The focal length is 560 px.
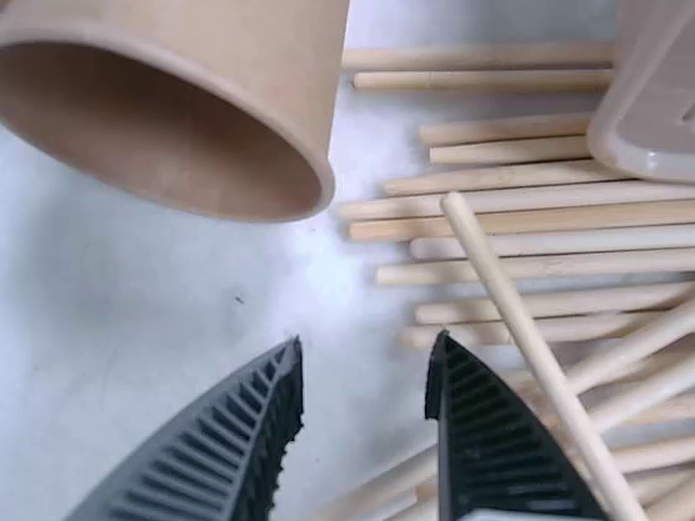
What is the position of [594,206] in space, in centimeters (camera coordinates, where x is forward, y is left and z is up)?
(15.8, -6.8, 1.5)

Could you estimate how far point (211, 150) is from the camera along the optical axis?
0.164 meters

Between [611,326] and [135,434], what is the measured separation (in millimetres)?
137

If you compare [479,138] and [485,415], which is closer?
[485,415]

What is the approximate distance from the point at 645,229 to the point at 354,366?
0.088 meters

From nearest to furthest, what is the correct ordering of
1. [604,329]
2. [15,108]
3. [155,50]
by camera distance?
1. [155,50]
2. [15,108]
3. [604,329]

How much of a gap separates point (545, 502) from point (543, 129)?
0.110 meters

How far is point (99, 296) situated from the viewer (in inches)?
6.73

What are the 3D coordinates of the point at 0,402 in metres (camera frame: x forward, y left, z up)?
(0.170, 0.105, -0.043)

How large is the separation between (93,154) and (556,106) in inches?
5.14

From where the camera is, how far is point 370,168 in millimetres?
170

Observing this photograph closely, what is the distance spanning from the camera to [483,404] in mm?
105

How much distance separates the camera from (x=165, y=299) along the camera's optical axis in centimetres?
17.0

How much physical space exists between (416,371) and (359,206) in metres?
0.050

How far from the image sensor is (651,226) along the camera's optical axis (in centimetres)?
15.6

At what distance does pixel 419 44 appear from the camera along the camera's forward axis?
0.563ft

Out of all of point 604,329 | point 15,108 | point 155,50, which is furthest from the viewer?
point 604,329

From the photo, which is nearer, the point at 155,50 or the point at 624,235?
the point at 155,50

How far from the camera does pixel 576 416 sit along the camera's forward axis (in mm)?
137

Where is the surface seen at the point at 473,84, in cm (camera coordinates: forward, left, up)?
(16.3, -3.6, 5.1)

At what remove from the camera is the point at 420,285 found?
6.39 inches

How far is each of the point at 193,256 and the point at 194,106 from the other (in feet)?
0.145

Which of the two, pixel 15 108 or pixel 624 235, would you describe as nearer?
pixel 15 108
